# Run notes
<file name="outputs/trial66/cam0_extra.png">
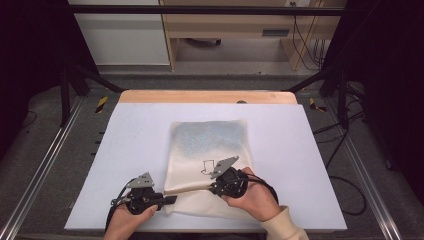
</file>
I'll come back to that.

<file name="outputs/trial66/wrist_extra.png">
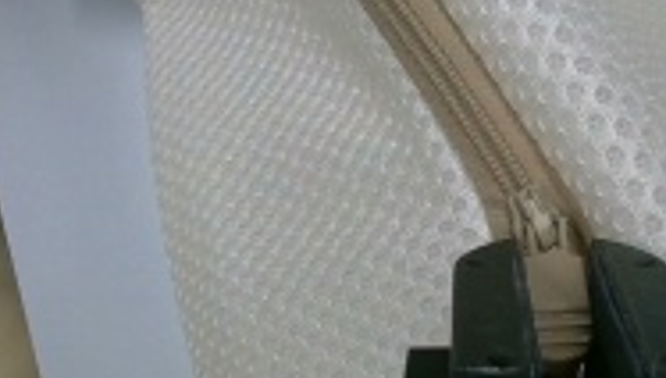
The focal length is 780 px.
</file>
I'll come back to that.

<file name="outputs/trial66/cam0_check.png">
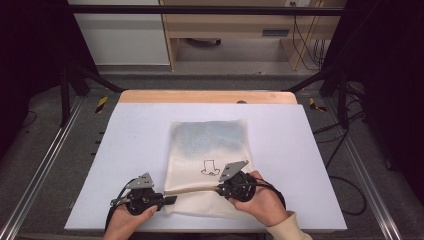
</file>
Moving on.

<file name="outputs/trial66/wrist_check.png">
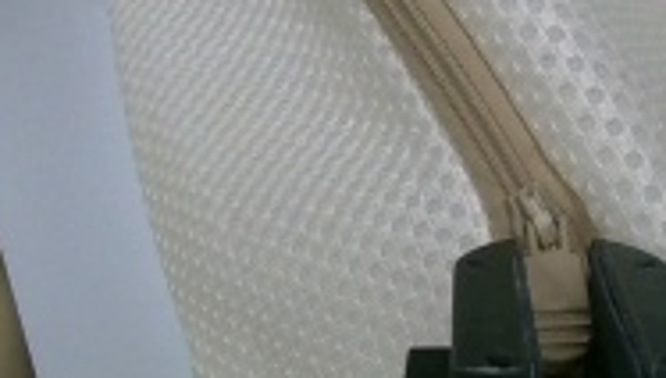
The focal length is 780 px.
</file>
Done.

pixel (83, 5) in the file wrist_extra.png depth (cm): 21.7
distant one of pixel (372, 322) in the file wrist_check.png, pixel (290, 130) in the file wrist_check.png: pixel (290, 130) in the file wrist_check.png
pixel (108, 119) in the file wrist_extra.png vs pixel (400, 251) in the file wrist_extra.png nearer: pixel (400, 251) in the file wrist_extra.png
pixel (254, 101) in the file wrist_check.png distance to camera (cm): 14.5
